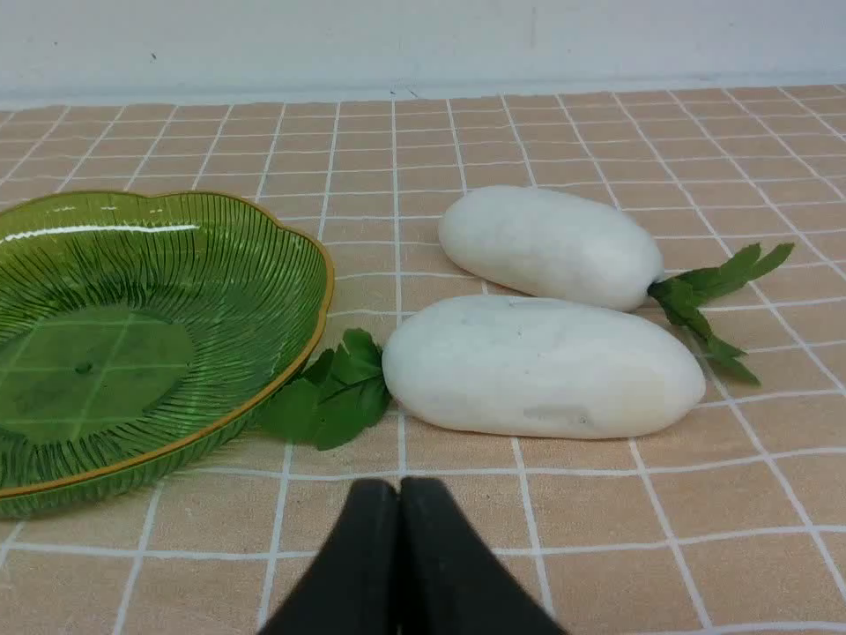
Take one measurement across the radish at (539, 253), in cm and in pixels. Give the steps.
Actual size ≈ 15.0 cm
Edge pixels: (439, 228), (713, 298)
Size in the image = √((713 − 439)² + (298 − 228)²) = 283 px
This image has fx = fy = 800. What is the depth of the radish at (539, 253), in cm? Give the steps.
Distance from the camera = focal length × actual size ÷ size in the image = 800 × 15.0 ÷ 283 = 42.4 cm
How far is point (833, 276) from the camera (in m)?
0.440
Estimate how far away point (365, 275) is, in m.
0.462
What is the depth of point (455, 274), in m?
0.459
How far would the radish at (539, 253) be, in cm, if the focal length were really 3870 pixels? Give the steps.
Distance from the camera = focal length × actual size ÷ size in the image = 3870 × 15.0 ÷ 283 = 205.1 cm
